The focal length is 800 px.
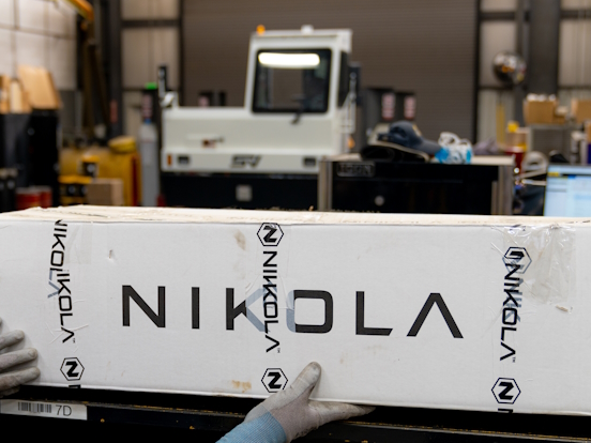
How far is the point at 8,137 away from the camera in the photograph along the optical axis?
972 centimetres

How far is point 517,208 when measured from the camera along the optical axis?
377cm

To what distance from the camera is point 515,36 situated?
1178 cm

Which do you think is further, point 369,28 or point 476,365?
point 369,28

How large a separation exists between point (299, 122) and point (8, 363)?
5038 millimetres

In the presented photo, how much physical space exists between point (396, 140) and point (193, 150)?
3.32 m

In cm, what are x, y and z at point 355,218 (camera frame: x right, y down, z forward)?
(10, 0, 136)

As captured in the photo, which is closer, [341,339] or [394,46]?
[341,339]

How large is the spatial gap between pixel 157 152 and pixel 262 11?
5028 mm

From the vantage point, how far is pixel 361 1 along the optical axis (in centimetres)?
1196

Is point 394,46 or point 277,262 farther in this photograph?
point 394,46

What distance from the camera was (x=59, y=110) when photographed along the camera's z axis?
11.8 meters

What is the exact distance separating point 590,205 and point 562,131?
330 centimetres

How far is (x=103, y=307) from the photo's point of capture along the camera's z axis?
4.46 ft

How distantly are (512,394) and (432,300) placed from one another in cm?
19

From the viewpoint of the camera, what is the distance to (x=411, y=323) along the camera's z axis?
127cm

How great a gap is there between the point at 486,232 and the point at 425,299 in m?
0.14

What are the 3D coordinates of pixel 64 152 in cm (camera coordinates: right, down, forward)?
(-303, -91, 1036)

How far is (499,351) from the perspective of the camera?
4.14 feet

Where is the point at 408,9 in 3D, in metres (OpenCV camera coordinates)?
(1.64, -3.11, 11.82)

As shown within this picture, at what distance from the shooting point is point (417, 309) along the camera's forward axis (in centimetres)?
127
